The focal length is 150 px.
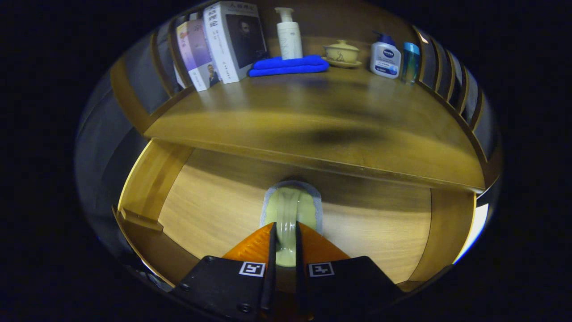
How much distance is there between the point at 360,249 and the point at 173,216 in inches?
11.59

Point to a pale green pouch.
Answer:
(290, 209)

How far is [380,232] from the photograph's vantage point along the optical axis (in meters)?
0.141

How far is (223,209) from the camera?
18.9 cm

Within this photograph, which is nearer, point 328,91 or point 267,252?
point 267,252

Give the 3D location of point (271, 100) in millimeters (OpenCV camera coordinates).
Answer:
(-19, -79, 138)

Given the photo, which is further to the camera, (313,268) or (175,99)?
(175,99)

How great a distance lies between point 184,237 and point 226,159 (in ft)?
0.578

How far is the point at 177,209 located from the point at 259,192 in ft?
0.533

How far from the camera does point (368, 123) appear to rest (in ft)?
0.338

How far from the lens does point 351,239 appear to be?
14.4 centimetres

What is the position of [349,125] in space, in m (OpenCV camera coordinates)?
(0.046, -0.036, 0.102)

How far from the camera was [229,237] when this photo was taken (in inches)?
6.39

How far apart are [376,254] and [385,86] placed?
269 mm

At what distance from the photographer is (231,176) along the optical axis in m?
0.223

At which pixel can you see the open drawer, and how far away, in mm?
(214, 201), 197 mm

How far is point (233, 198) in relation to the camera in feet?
0.649

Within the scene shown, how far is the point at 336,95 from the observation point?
13.5 centimetres

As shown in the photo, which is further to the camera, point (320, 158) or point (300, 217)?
point (300, 217)
